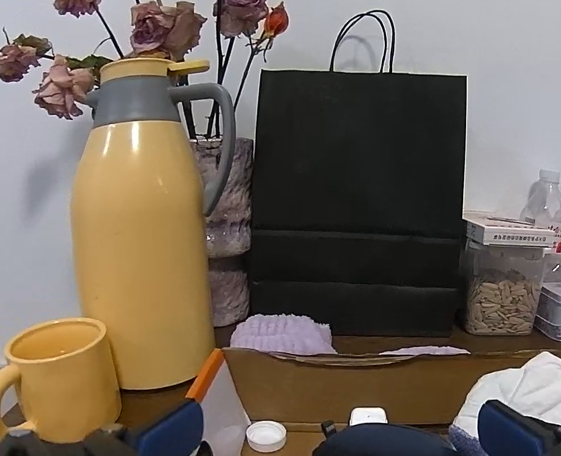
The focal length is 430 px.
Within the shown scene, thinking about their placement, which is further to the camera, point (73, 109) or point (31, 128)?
point (31, 128)

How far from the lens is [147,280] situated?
14.52 inches

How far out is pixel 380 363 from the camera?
0.949 feet

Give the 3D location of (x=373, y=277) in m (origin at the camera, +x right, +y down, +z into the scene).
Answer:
(0.112, 0.060, 0.502)

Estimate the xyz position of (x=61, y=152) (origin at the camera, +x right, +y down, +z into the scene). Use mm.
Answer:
(-382, -144, 661)

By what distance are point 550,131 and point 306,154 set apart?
1.279ft

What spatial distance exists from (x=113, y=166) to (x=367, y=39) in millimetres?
411

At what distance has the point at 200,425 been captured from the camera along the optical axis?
0.13m

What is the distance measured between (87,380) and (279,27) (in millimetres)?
351

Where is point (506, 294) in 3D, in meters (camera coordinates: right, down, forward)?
(0.283, 0.077, 0.473)

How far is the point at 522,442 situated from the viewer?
3.51 inches

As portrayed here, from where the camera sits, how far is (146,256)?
0.37 metres

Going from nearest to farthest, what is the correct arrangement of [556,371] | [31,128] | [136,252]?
[556,371] < [136,252] < [31,128]

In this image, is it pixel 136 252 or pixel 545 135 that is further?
pixel 545 135

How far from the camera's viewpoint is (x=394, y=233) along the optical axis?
0.49 m

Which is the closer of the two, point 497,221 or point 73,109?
point 73,109

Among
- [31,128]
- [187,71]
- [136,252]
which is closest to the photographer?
[136,252]

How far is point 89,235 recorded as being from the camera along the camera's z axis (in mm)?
362

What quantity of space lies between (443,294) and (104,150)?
412 mm

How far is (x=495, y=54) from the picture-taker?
0.55 m

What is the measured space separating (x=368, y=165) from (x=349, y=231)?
84mm

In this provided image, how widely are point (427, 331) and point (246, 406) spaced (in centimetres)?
28.3

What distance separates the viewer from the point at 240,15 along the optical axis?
0.42 metres
